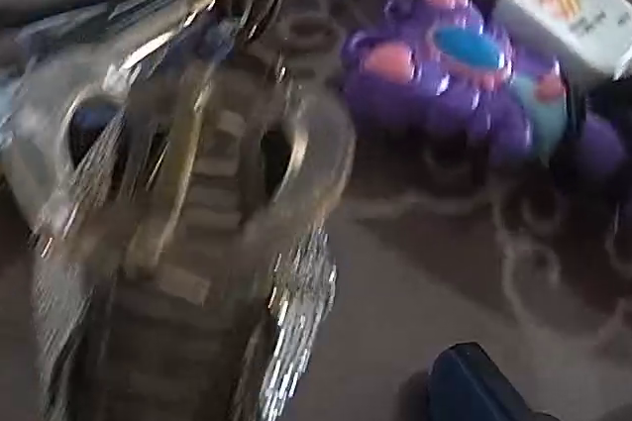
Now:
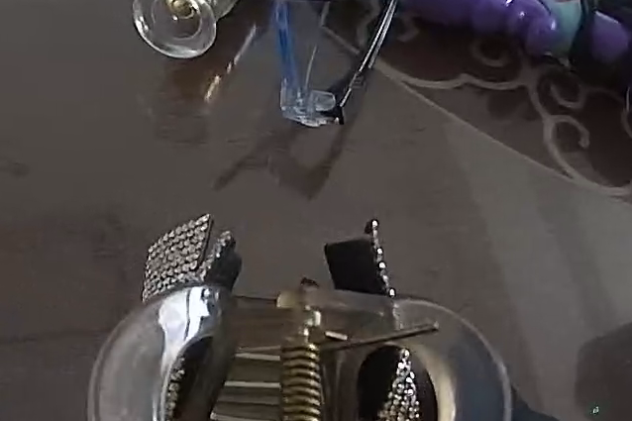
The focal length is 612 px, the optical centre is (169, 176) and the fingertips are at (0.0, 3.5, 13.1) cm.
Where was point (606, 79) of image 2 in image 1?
[592, 192]
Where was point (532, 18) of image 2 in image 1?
[501, 126]
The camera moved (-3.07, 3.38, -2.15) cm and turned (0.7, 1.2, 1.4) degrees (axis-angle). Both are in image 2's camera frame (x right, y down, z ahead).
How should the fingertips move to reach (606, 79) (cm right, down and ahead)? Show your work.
Same point in image 1: (592, 192)
Lens distortion: too large to triangulate
Estimated depth ≈ 15.3 cm
Right of the camera ≈ 13.6 cm
Down from the camera ≈ -3.0 cm
From the fingertips = (right, down, depth) − fingertips = (13.6, -3.0, 15.3) − (0.0, 3.5, 13.1) = (13.6, -6.5, 2.2) cm
Is that point where the fingertips would close? no
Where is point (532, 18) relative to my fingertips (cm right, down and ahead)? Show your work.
Same point in image 1: (501, 126)
Lens distortion: too large to triangulate
Estimated depth ≈ 14.9 cm
Right of the camera ≈ 10.4 cm
Down from the camera ≈ -4.5 cm
From the fingertips = (right, down, depth) − fingertips = (10.4, -4.5, 14.9) − (0.0, 3.5, 13.1) = (10.4, -8.0, 1.8) cm
Is that point where the fingertips would close? no
